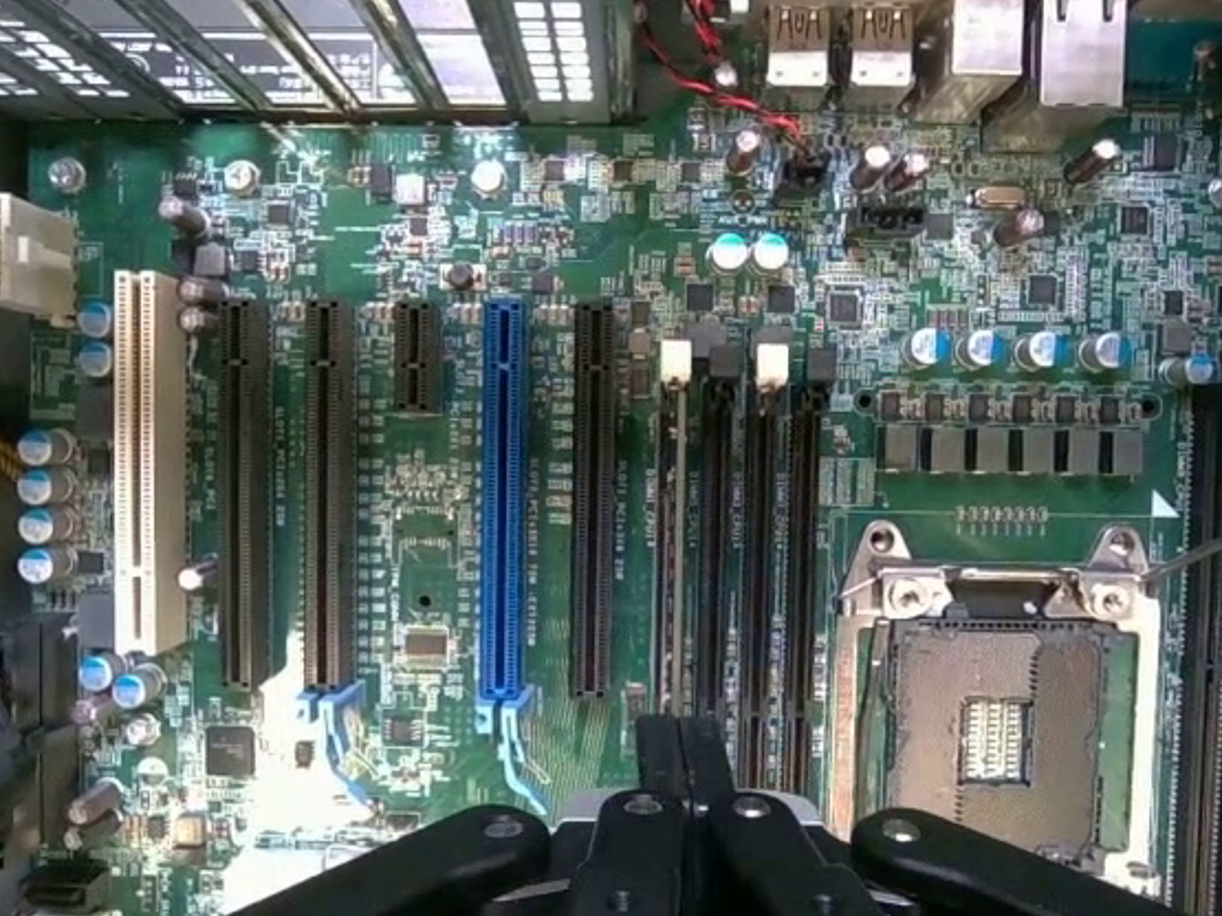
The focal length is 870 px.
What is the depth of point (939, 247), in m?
0.200
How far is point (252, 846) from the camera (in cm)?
20.9
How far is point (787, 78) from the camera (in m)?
0.183
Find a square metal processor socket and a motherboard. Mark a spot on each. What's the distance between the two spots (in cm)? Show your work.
Square metal processor socket: pixel (987, 714), depth ≈ 20.2 cm
Motherboard: pixel (426, 496), depth ≈ 20.5 cm
Gap in the image plane ≈ 14.1 cm
Depth gap = 20.5 − 20.2 = 0.3 cm
Straight-line distance = √(gap in the image plane² + depth gap²) = √(14.1² + 0.3²) = 14.1 cm
